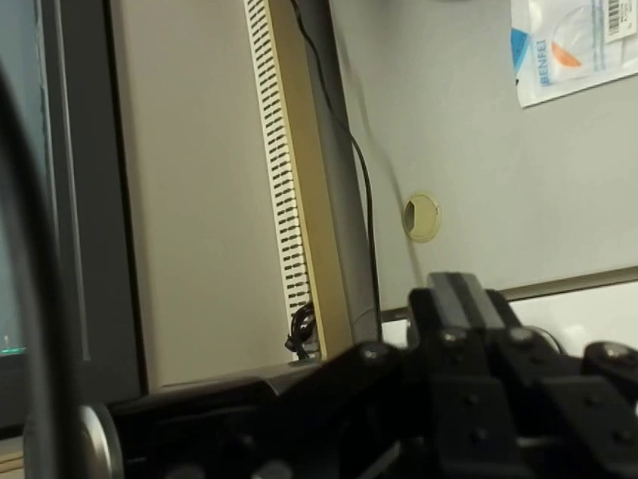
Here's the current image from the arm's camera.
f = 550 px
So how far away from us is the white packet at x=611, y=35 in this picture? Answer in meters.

The camera is 0.551 m from the white packet at x=611, y=35.

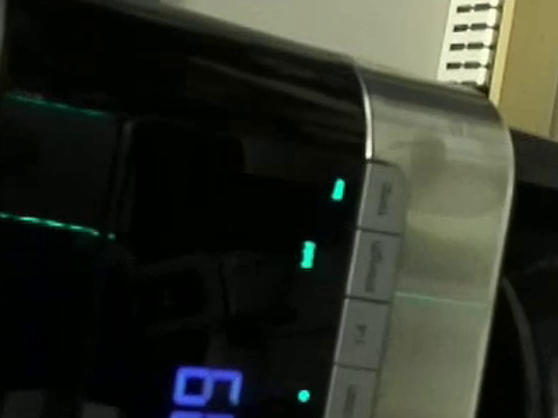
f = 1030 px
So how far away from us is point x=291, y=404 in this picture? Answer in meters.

The camera is 0.235 m from point x=291, y=404.

